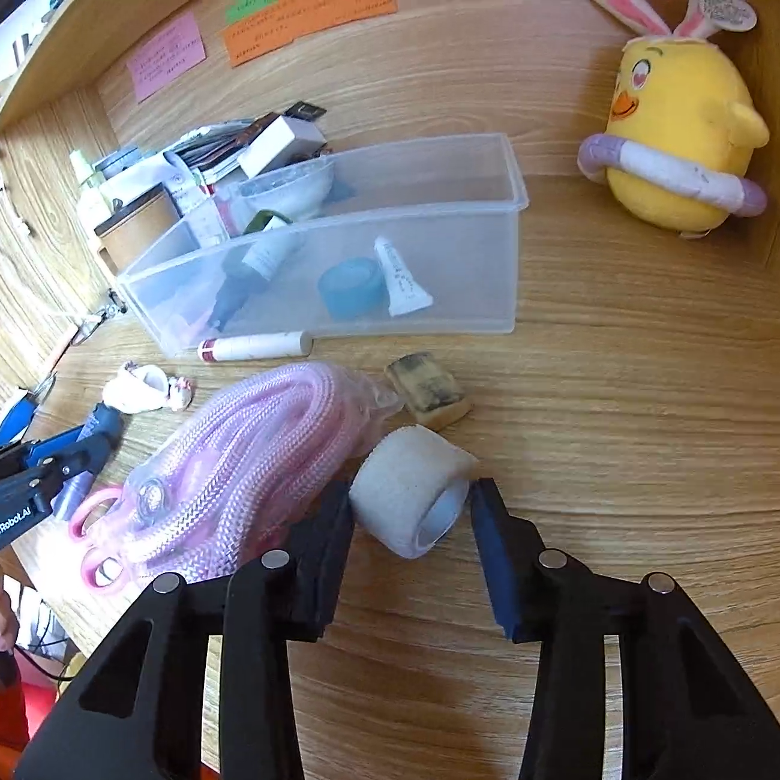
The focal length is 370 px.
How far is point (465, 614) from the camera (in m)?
0.11
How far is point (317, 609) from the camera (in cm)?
6.5
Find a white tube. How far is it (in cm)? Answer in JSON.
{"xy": [265, 345], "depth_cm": 20.0}
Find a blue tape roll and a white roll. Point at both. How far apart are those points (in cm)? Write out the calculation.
Blue tape roll: at (351, 288), depth ≈ 17.5 cm
White roll: at (408, 491), depth ≈ 10.0 cm
Offset in the image plane ≈ 8.5 cm
Depth offset = 17.5 - 10.0 = 7.5 cm
Total distance = √(offset in the image plane² + depth offset²) = √(8.5² + 7.5²) = 11.3 cm
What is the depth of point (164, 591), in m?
0.06
